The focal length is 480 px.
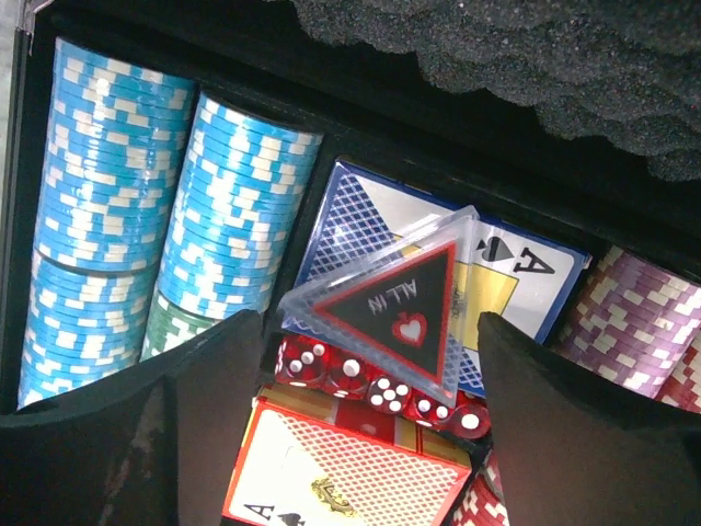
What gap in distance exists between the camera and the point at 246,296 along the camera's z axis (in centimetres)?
16.3

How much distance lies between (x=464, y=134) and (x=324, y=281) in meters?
0.07

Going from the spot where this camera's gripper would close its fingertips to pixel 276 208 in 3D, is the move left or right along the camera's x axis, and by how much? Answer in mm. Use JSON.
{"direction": "left", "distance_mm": 28}

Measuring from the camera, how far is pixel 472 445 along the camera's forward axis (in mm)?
194

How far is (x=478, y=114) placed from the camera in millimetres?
136

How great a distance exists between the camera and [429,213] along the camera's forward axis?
15.5 centimetres

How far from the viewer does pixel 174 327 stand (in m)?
0.16

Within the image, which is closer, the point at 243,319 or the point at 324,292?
the point at 243,319

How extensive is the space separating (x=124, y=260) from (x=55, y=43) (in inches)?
2.75

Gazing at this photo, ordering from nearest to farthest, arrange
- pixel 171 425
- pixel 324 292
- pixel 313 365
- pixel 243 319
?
pixel 171 425, pixel 243 319, pixel 324 292, pixel 313 365

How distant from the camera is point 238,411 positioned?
0.13 m

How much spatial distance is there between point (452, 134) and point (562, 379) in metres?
0.08

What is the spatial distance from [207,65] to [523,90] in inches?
3.63

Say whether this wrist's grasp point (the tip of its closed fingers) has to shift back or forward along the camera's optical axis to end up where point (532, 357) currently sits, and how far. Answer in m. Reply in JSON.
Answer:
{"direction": "back", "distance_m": 0.049}

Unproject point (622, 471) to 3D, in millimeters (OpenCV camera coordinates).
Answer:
(33, 26, 56)

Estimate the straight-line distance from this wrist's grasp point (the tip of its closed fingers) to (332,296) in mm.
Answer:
17

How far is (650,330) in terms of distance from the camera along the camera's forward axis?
146 millimetres

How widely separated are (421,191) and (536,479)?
0.305 ft

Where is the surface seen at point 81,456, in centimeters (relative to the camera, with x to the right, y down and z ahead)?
(-3.7, 2.6, 6.7)

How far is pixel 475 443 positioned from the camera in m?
0.19

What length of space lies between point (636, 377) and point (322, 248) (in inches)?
4.49

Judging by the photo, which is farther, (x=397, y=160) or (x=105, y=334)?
(x=105, y=334)

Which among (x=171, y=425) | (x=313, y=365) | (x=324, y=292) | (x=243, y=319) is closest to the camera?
(x=171, y=425)

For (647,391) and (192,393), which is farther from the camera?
(647,391)

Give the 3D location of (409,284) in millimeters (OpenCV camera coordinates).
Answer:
(19, 7, 154)

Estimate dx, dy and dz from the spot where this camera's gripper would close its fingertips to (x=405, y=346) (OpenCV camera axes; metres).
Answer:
(0.014, 0.011, 0.012)

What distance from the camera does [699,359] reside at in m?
0.16
